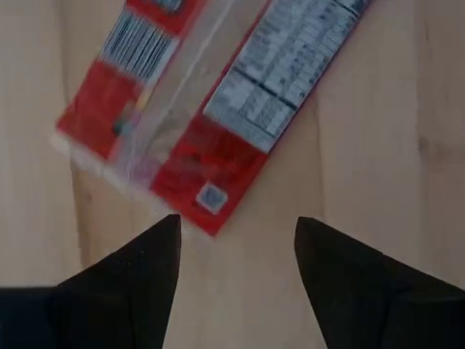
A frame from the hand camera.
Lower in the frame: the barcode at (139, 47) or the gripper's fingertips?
the gripper's fingertips

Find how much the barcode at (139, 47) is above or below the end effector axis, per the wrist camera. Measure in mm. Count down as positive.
-64

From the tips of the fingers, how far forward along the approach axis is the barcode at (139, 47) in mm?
80

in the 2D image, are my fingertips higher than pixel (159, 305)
yes

